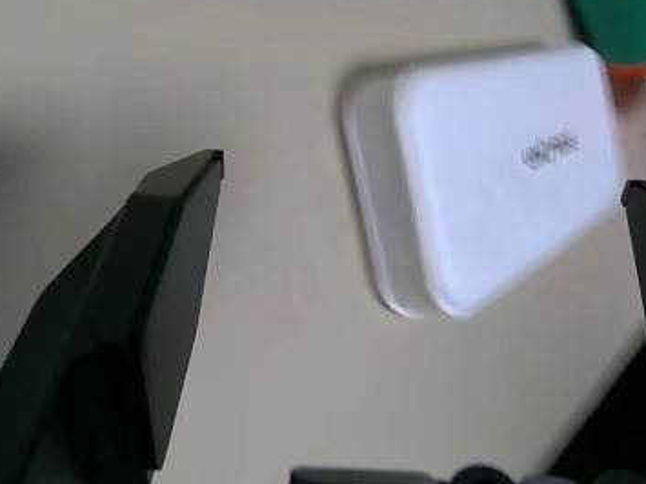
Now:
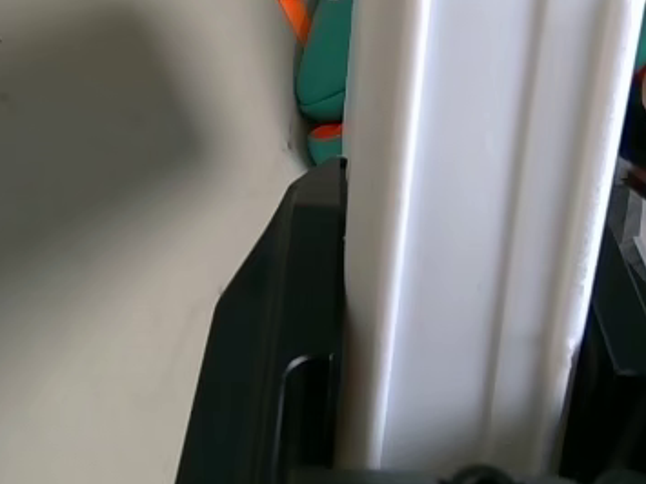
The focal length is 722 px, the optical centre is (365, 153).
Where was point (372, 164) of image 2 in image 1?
moved
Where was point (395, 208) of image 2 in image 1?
moved
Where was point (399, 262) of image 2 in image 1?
moved
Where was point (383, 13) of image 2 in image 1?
moved
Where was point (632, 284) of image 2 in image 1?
on the gripper
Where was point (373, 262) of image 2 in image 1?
moved
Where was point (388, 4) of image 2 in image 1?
moved
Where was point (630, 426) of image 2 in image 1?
on the gripper
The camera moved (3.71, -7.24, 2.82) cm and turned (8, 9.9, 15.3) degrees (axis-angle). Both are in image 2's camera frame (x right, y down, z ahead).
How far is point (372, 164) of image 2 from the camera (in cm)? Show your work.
Same point in image 1: it moved, so can't triangulate
Estimated depth ≈ 8.0 cm
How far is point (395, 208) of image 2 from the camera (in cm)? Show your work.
Same point in image 1: it moved, so can't triangulate
Estimated depth ≈ 7.8 cm
